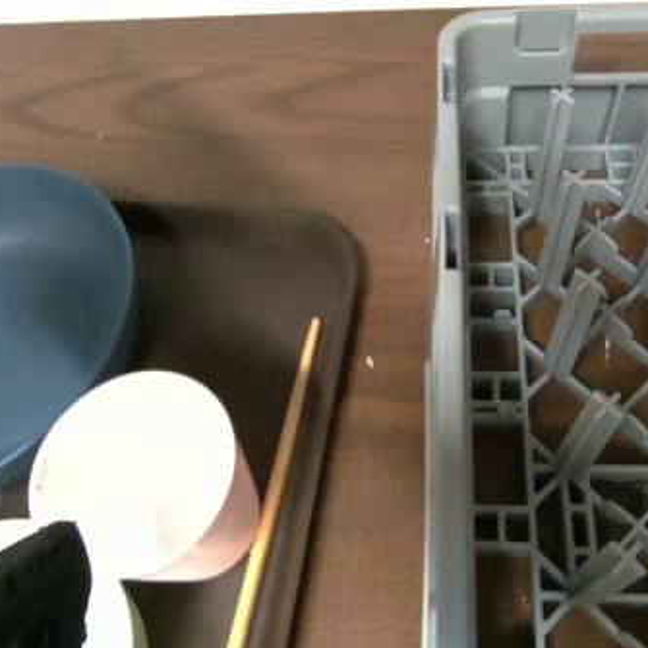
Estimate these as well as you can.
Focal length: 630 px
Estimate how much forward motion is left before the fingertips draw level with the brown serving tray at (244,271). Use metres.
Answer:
0.283
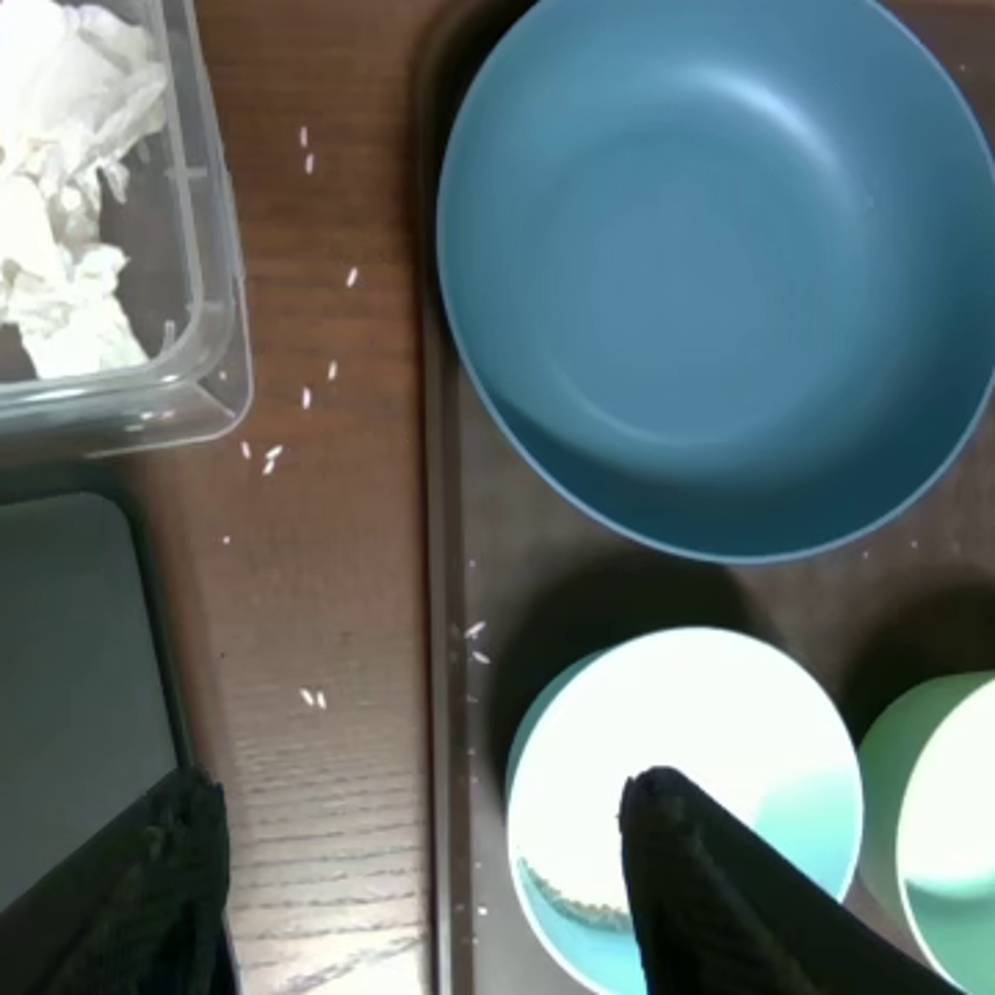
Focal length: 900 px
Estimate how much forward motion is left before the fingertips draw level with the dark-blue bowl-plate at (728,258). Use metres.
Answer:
0.270
